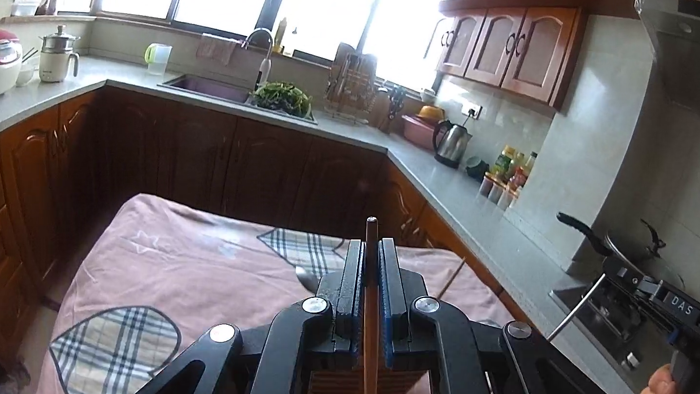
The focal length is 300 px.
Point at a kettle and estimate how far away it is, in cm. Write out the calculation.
Pixel: (448, 151)
Edge pixels: (433, 135), (465, 150)
Size in pixels = √((465 − 433)² + (150 − 135)²) = 35 px
True size ≈ 19.2 cm
Distance = focal length × true size ÷ size in pixels = 300 × 19.2 ÷ 35 = 164.6 cm
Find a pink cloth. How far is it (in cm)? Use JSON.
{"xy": [202, 267], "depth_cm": 41.6}
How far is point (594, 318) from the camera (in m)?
0.528
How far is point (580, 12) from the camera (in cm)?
78.8
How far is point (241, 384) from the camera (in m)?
0.053
